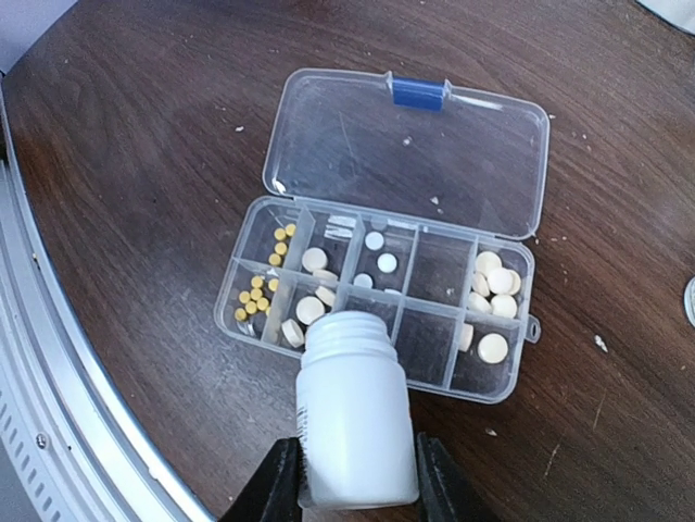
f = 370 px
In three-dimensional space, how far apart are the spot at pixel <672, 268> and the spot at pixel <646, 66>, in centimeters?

15.5 centimeters

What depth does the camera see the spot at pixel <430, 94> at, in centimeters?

15.8 centimeters

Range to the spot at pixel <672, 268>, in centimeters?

14.2 centimeters

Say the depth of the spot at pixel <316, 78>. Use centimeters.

16.7 centimeters

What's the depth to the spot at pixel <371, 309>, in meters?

0.150 meters

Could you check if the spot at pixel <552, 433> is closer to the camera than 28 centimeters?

Yes

